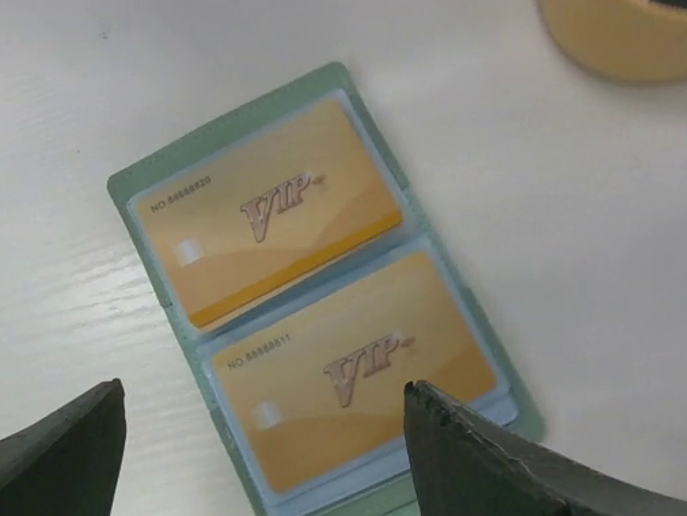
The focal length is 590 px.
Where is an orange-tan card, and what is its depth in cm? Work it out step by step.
Position in the image: (285, 201)
Edge pixels: (163, 268), (371, 156)
Span in the image = √((371 - 163)² + (268 - 156)²) = 236 px
Actual span ≈ 8.7 cm
Distance = focal length × actual span / span in the image = 590 × 8.7 / 236 = 21.8 cm
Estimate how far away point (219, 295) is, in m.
0.21
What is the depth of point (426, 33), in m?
0.23
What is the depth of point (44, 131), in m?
0.25
